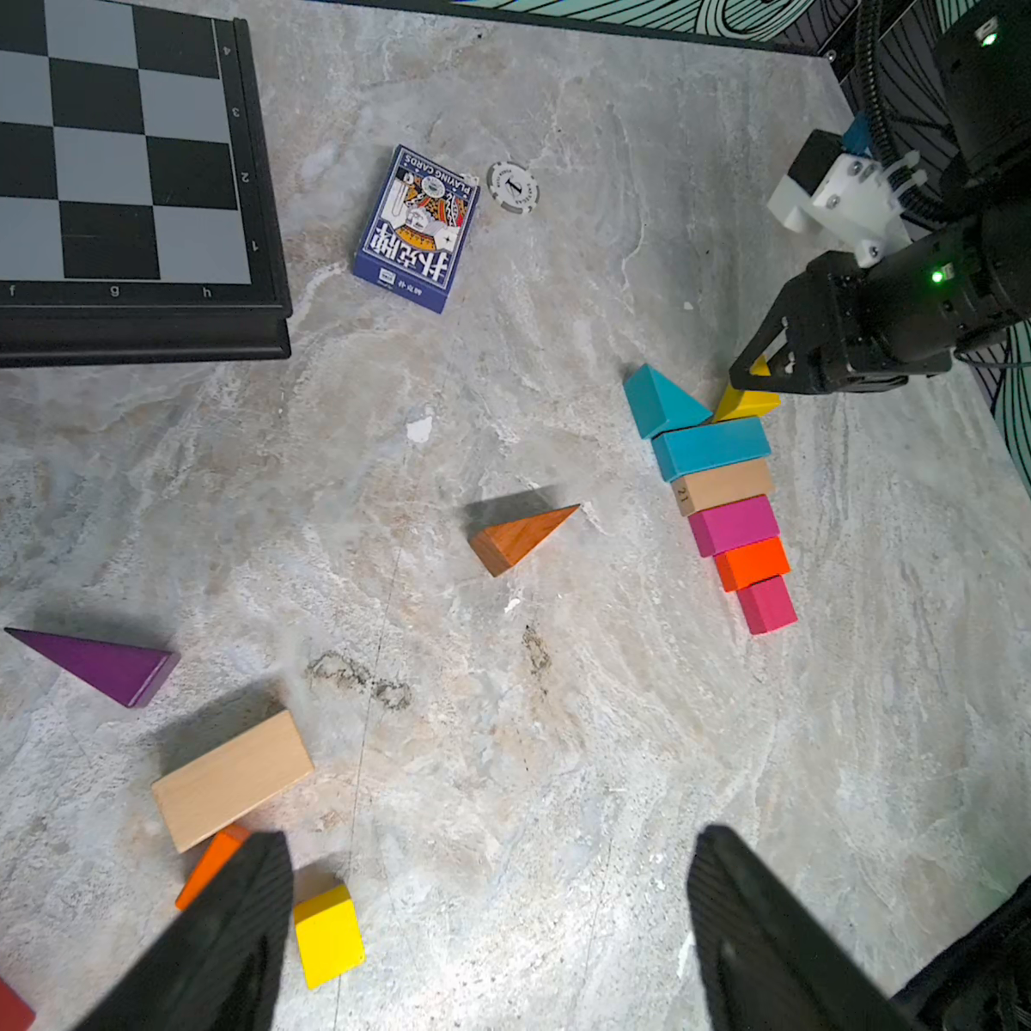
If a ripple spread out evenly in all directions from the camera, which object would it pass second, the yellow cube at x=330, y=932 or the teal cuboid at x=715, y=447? the teal cuboid
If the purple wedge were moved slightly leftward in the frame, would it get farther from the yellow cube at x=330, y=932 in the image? yes
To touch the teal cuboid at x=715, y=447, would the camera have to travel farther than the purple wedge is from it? yes
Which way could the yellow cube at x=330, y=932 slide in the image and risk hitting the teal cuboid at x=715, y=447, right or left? right
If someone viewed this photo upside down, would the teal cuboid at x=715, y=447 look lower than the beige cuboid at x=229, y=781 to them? yes
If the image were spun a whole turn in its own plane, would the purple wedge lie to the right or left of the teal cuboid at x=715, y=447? left
